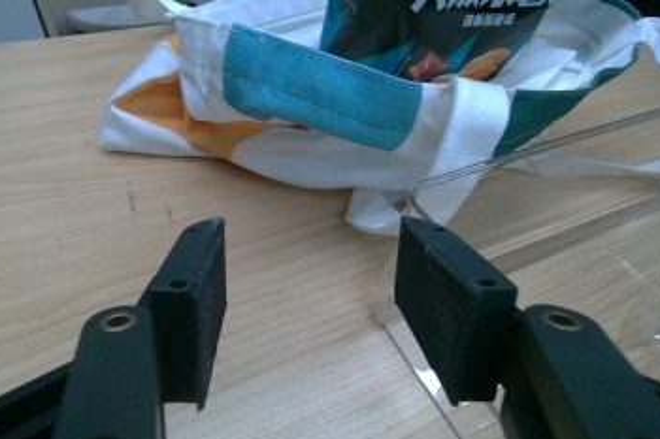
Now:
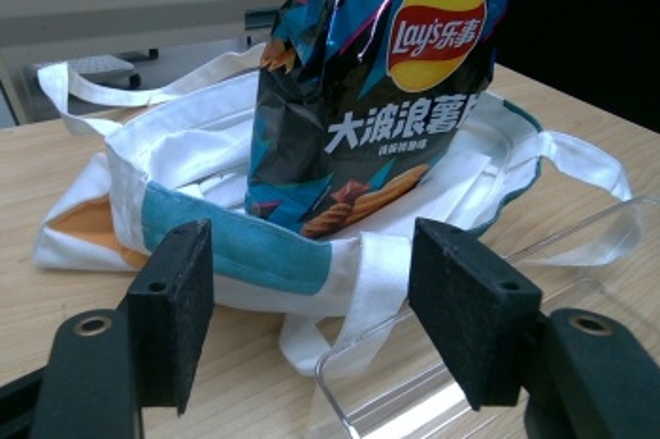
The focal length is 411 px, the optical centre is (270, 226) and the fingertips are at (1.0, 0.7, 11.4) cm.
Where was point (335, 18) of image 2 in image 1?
out of view
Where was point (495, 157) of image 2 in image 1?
[579, 53]
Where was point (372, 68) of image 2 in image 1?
out of view
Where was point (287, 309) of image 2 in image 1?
[357, 183]
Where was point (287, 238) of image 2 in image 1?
[375, 78]
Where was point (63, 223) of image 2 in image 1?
[128, 103]
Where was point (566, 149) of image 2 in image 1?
out of view
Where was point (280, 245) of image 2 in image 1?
[366, 88]
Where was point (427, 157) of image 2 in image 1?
[510, 41]
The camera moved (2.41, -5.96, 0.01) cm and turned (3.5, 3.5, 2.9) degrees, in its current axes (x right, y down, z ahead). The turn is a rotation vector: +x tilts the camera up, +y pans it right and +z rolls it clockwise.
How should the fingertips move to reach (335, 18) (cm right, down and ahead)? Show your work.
In image 1: out of view, so can't triangulate
Depth ~ 17.9 cm
Right of the camera = (x - centre x) * depth / focal length = (335 - 270) * 17.9 / 411 = 2.8 cm
Down from the camera = (y - centre y) * depth / focal length = (18 - 226) * 17.9 / 411 = -9.1 cm
Offset = (right, down, depth) - fingertips = (2.8, -9.1, 17.9) - (1.0, 0.7, 11.4) = (1.8, -9.8, 6.5) cm
Would the fingertips close on that exact spot? no
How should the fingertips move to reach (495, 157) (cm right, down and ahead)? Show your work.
In image 1: (579, 53)
Lens distortion: small
With the camera's turn undone = (579, 53) rotated by (-3.5, -3.5, -2.9) degrees = (527, 75)
Shift in y = 75 - 157 = -82 px
Pixels from centre = 75 - 226 = -151 px
Depth = (focal length * move down - pixels from centre * move ahead) / shift = (411 * (-5.96) - (-151) * 0.01) / (-82) = (-2449.56 - (-1.51)) / (-82) = -2448.05 / (-82) = 29.9 cm
Right of the camera ~ 16.5 cm
Down from the camera ~ -5.1 cm
Offset = (right, down, depth) - fingertips = (16.5, -5.1, 29.9) - (1.0, 0.7, 11.4) = (15.5, -5.8, 18.5) cm
Would the fingertips close on that exact spot? no
